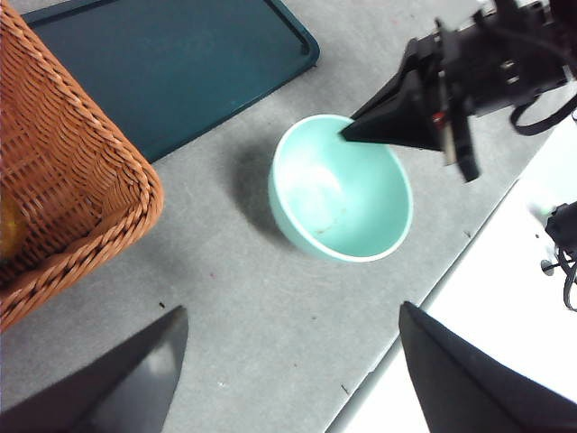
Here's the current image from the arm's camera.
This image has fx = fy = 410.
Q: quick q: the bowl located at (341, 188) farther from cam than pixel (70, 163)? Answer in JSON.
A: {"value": true}
